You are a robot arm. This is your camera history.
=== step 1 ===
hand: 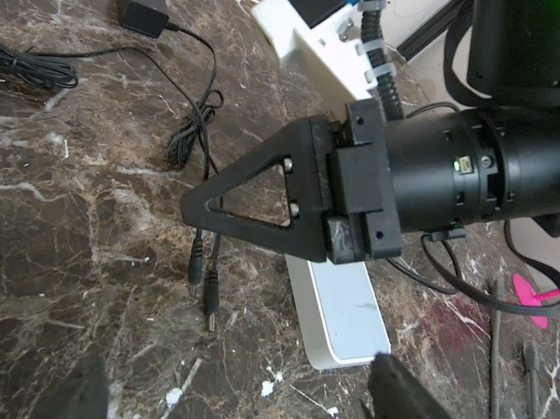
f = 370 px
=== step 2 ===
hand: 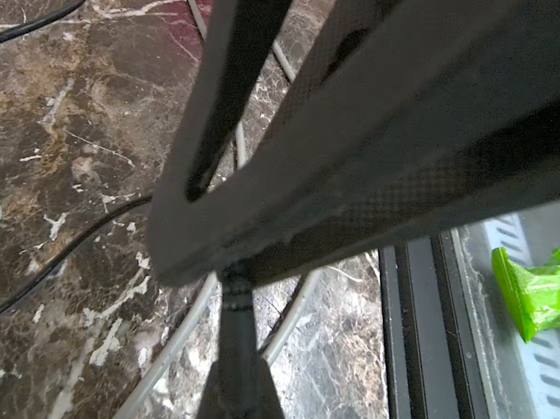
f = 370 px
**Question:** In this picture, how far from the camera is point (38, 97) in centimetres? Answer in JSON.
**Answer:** {"result_cm": 20.5}

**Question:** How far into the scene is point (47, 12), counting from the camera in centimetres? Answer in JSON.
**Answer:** {"result_cm": 24.0}

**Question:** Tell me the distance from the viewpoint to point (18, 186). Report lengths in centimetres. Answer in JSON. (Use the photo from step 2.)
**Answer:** {"result_cm": 17.6}

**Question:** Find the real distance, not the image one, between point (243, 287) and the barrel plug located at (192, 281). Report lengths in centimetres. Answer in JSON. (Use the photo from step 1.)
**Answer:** {"result_cm": 4.0}

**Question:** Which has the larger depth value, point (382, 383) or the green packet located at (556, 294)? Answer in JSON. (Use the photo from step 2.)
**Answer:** {"result": "green packet located at (556, 294)"}

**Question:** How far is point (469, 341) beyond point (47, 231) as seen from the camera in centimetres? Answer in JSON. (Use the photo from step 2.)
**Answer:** {"result_cm": 7.2}

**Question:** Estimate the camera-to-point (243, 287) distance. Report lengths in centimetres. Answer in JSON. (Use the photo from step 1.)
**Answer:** {"result_cm": 26.1}

